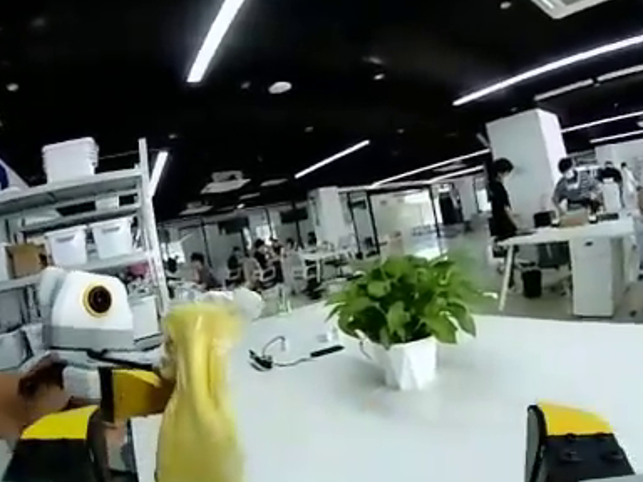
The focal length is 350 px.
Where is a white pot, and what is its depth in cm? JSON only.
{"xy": [409, 365], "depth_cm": 78.1}
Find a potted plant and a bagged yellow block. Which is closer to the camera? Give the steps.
Potted plant: at (409, 305), depth: about 75.0 cm
Bagged yellow block: at (198, 469), depth: about 10.9 cm
Compare the depths: 10.9 < 75.0
Closer to the camera: bagged yellow block
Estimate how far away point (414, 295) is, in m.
0.753
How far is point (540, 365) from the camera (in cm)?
72.3
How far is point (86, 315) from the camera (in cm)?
22.6
